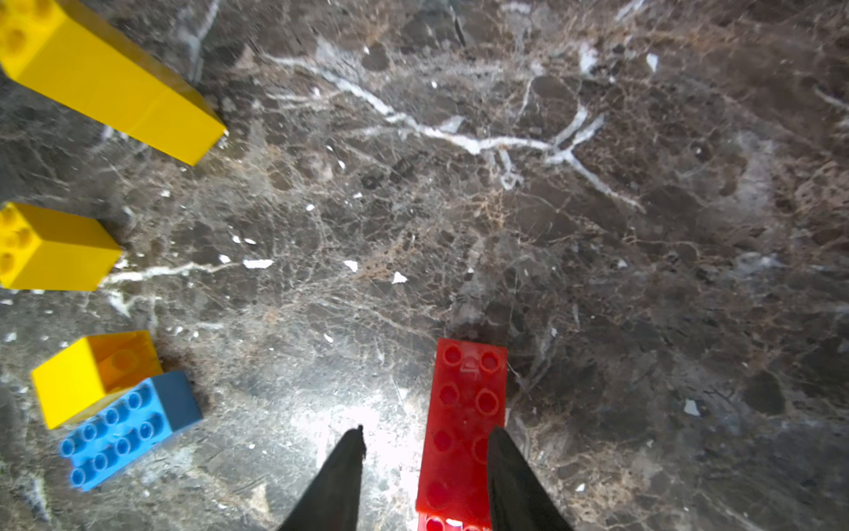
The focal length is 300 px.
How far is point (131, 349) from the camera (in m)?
0.171
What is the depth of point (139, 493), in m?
0.179
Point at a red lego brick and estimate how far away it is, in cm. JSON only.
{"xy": [470, 373], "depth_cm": 12.3}
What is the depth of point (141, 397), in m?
0.156
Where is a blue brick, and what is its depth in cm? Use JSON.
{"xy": [157, 410], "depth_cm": 15.9}
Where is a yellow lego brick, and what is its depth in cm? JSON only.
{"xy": [81, 380], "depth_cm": 15.2}
